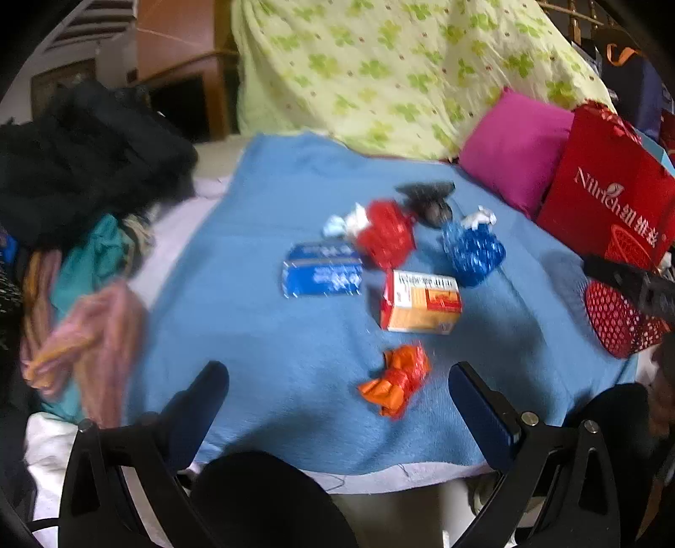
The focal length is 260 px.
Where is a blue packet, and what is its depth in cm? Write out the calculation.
Position in the image: (324, 267)
Endpoints: (282, 270), (362, 266)
Apparent size = sqrt((362 - 282)^2 + (270 - 266)^2) = 80 px
Actual size: about 8.8 cm
Depth = focal length * actual size / apparent size = 260 * 8.8 / 80 = 28.6 cm
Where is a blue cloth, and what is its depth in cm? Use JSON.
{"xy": [296, 358], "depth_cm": 24.6}
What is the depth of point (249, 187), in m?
0.541
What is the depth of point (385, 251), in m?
0.305
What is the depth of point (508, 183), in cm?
52.1
